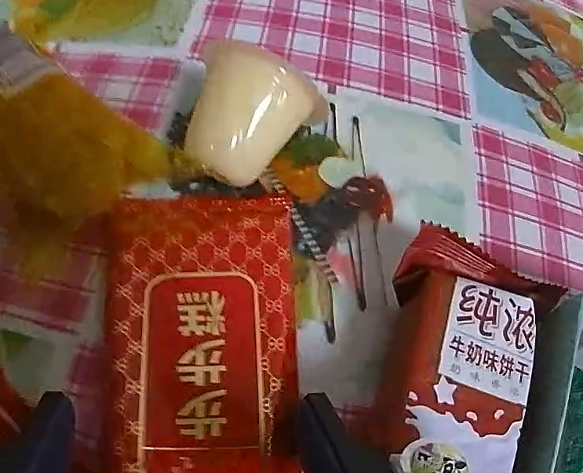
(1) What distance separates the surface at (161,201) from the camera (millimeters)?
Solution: 147mm
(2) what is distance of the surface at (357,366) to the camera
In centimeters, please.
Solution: 14cm
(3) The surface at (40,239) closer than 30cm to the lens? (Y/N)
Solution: Y
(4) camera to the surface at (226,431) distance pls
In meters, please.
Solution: 0.11m
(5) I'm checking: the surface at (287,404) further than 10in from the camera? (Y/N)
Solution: N
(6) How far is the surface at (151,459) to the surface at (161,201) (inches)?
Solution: 3in
